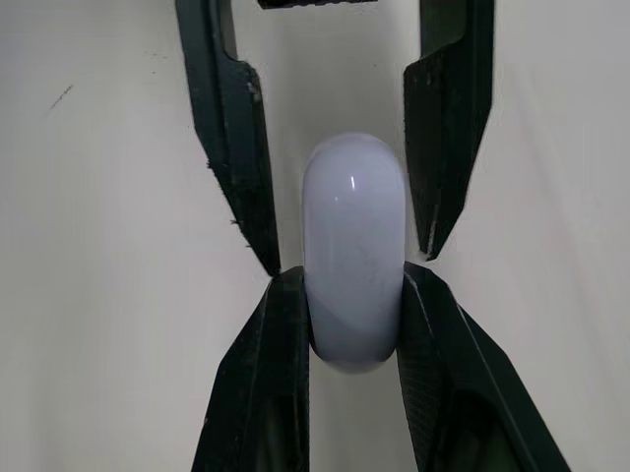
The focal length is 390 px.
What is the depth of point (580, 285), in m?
0.188
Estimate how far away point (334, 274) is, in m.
0.074
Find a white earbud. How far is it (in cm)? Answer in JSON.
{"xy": [352, 194], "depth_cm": 7.3}
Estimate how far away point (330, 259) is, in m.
0.074
